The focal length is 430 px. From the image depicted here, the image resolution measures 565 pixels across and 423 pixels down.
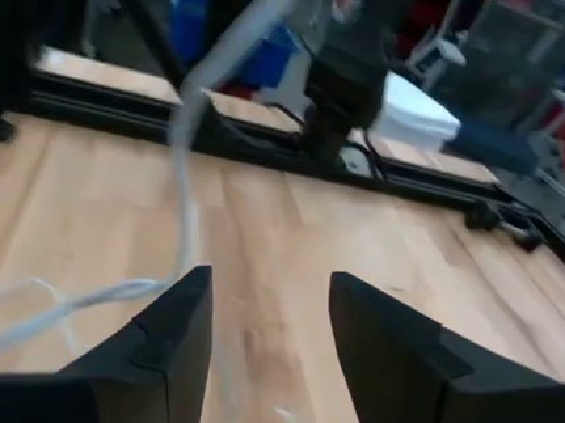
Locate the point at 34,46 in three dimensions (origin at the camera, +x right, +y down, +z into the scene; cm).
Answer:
(-25.1, -16.8, 40.3)

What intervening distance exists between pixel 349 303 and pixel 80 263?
26.4cm

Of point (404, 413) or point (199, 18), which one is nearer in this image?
point (404, 413)

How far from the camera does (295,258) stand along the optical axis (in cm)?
40.2

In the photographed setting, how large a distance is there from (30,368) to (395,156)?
58.5cm

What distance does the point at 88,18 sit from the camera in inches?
80.78

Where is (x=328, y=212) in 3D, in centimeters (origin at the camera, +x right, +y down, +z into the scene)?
(5.0, 0.2, 48.7)

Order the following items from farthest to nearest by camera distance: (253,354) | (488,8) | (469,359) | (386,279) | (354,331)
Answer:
(488,8)
(386,279)
(253,354)
(354,331)
(469,359)

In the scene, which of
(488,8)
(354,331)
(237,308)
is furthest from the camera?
(488,8)

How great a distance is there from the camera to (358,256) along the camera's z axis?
446 millimetres

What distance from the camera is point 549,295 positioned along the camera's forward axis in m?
0.53

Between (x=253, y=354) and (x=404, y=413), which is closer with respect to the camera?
(x=404, y=413)

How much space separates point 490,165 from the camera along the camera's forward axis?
194.0 centimetres

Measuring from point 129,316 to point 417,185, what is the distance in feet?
1.45

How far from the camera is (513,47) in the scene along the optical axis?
2.17 metres

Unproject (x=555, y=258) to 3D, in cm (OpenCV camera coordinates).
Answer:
(36.9, 6.5, 62.0)

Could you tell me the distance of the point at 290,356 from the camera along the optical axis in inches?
12.30

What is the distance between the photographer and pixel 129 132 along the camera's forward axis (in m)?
0.45

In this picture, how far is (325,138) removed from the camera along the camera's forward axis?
516 mm

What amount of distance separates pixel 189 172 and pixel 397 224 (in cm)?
25.7

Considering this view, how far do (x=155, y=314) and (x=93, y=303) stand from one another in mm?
234

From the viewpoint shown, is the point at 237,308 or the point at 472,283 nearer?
the point at 237,308

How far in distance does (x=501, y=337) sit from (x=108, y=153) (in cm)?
42.6
